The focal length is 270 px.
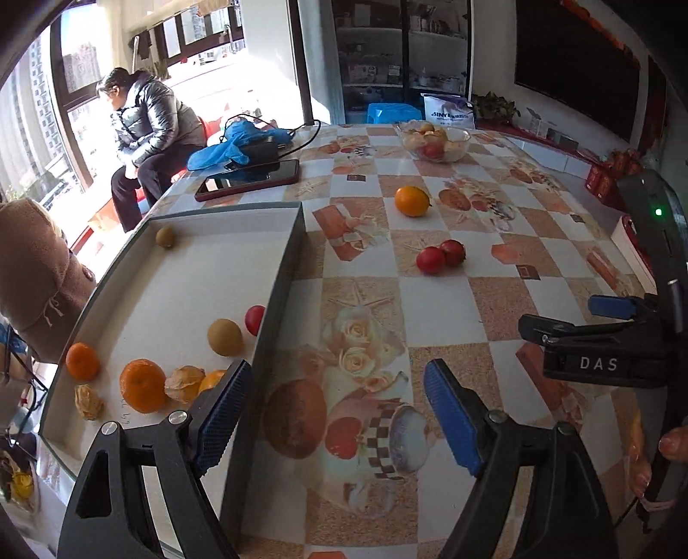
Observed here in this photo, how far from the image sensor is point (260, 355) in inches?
5.95

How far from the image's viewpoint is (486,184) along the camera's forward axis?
0.323 m

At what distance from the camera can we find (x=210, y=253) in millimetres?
252

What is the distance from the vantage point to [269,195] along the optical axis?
326mm

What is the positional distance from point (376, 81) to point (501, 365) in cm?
191.3

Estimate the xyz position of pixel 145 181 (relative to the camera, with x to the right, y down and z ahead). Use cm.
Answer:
(-89.5, -52.1, 90.9)

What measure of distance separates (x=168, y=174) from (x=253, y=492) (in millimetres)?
1323

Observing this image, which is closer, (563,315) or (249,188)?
(563,315)

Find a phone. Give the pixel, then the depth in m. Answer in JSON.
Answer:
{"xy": [248, 179], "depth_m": 0.348}

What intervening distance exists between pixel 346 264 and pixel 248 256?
3.75 inches

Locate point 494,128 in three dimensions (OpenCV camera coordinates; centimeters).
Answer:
(115.2, -121.2, 141.1)

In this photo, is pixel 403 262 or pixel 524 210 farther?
pixel 524 210

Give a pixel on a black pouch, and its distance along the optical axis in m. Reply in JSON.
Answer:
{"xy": [261, 150], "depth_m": 0.377}

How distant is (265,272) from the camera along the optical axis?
0.227 metres

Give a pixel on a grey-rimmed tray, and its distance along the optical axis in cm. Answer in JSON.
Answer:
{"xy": [282, 274], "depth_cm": 18.9}

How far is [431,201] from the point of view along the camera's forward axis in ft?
0.953

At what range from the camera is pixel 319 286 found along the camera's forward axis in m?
0.216

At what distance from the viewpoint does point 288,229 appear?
0.855ft

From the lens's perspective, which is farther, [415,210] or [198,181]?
[198,181]

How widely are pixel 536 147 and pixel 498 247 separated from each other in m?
2.156
